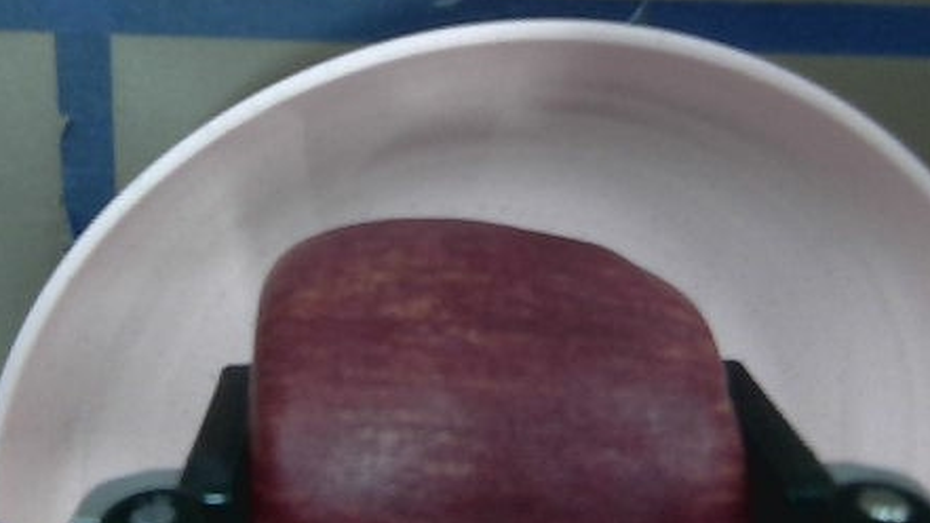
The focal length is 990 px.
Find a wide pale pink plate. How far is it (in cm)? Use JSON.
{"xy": [838, 273], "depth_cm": 18.9}
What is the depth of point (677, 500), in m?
0.120
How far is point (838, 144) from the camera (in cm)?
16.6
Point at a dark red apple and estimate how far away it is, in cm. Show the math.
Location: (500, 467)
Edges: (254, 451), (741, 451)
Size in the image = 741 - 254 = 487 px
True size ~ 6.1 cm
Depth = focal length * true size / size in the image = 990 * 6.1 / 487 = 12.4 cm
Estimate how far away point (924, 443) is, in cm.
19.7
